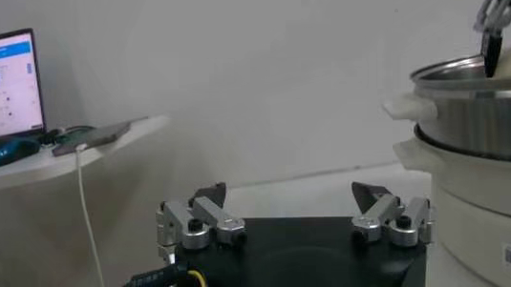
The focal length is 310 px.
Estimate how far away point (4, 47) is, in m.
0.697
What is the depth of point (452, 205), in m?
0.337
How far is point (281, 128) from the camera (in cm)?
72.8
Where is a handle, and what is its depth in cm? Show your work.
Position in the image: (409, 107)
Opposite edges: (383, 107), (436, 107)
Size in the image = 436 - 383 = 53 px
Actual size ≈ 5.8 cm
Depth = focal length · actual size / size in the image = 310 · 5.8 / 53 = 33.9 cm
